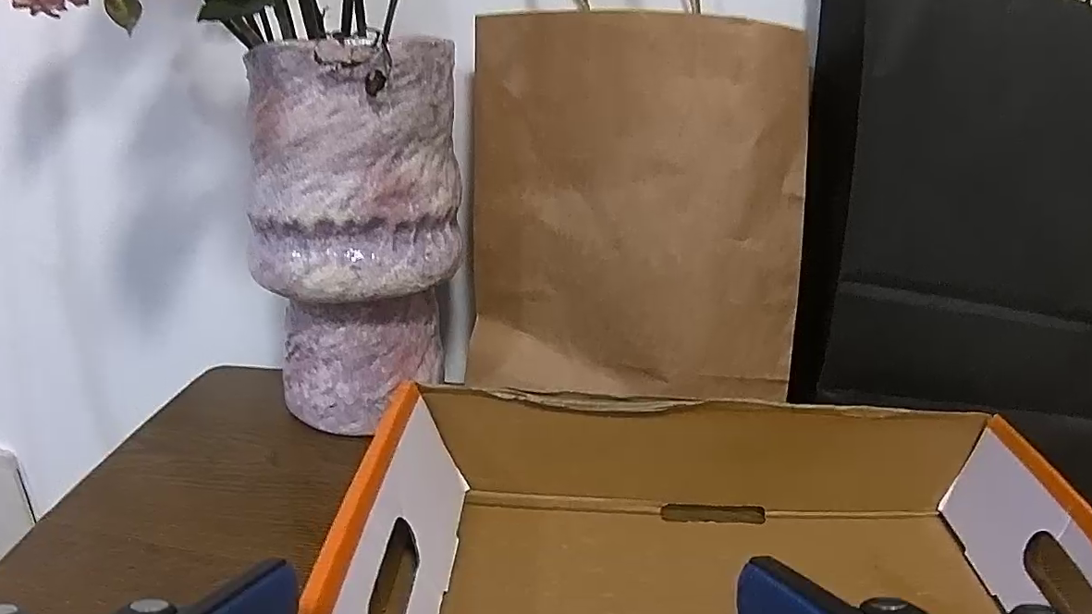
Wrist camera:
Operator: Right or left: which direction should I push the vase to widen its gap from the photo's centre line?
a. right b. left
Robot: b.
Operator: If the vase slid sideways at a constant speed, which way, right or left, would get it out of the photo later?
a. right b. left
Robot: a.
